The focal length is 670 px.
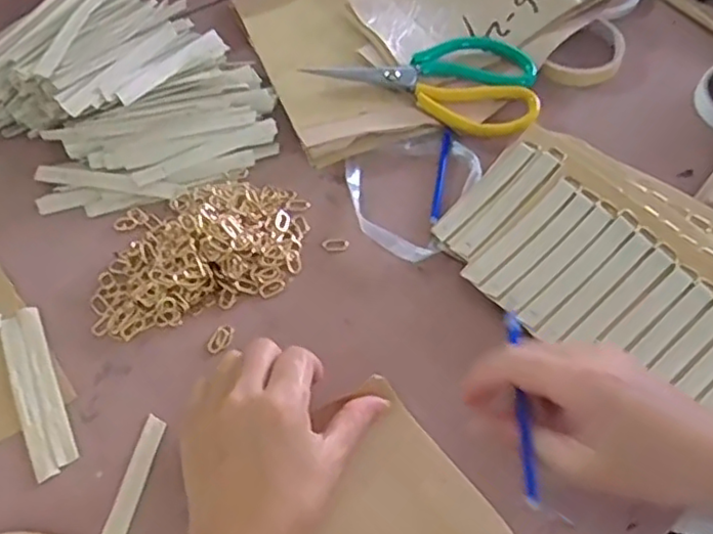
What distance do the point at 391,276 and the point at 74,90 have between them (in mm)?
270

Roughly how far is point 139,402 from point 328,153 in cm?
23.1

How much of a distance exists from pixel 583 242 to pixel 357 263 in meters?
0.16

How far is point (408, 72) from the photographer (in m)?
0.55

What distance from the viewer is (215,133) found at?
1.717 ft

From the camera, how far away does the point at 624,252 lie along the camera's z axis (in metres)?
0.44

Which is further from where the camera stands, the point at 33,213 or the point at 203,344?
the point at 33,213

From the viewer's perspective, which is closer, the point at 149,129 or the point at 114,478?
the point at 114,478

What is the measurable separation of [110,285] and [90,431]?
10.2cm

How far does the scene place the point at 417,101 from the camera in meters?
0.54

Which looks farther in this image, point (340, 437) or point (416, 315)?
point (416, 315)

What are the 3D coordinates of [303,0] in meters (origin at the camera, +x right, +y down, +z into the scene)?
(-0.048, -0.241, 0.602)

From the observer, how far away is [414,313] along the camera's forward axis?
45.7 centimetres

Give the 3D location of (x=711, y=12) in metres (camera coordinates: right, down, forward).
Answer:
(0.328, -0.235, 0.615)

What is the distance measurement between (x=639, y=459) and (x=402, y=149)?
0.29 metres

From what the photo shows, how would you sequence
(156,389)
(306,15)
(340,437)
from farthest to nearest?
(306,15) > (156,389) > (340,437)

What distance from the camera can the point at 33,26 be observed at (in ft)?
1.67

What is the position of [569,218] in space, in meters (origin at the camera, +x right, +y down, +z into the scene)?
(0.147, -0.034, 0.460)

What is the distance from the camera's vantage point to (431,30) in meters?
0.59

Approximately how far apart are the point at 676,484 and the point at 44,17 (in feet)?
1.74

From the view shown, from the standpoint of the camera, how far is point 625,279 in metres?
0.44

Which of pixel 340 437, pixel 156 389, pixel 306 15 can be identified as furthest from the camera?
pixel 306 15

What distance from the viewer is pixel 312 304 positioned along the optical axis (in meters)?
0.46
